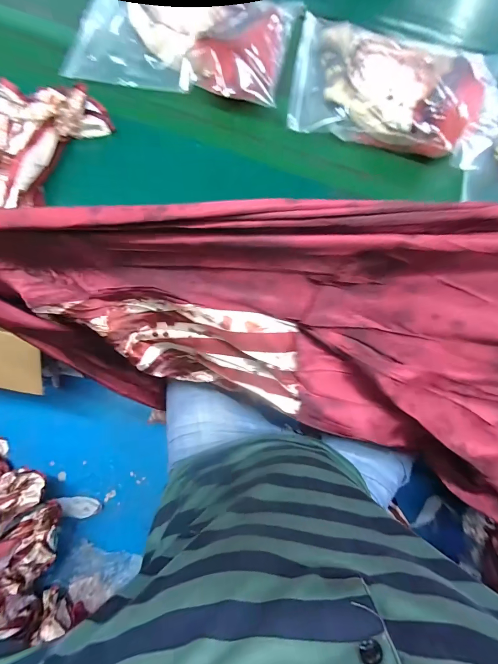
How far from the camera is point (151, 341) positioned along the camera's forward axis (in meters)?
0.43

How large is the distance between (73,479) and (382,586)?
1183 millimetres

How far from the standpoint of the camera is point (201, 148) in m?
0.58

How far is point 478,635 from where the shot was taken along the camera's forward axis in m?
0.18

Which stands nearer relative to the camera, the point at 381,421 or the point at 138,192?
the point at 381,421

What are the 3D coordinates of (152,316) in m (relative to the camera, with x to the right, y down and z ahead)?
(-0.123, -0.020, 0.393)

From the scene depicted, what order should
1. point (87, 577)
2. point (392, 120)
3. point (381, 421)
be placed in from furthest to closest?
point (87, 577)
point (392, 120)
point (381, 421)

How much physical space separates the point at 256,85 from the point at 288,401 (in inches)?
20.64

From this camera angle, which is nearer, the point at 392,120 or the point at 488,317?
the point at 488,317

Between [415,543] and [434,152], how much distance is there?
0.58 meters

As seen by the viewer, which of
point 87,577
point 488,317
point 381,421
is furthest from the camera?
point 87,577

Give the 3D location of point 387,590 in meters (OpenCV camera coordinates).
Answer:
(0.095, 0.177, 0.206)

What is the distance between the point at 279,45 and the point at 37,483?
126.4 cm

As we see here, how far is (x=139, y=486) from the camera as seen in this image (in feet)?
3.55

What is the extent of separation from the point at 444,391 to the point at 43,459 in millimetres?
1252

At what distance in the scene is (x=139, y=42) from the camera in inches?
22.79

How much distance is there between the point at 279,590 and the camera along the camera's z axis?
0.635 ft

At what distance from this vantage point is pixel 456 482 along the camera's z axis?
1.707 ft

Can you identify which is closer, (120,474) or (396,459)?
(396,459)

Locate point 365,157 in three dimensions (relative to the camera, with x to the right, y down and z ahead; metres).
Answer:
(0.214, -0.319, 0.560)

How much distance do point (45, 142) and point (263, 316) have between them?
0.45 metres

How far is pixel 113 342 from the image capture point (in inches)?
15.19

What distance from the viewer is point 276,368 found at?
0.36m
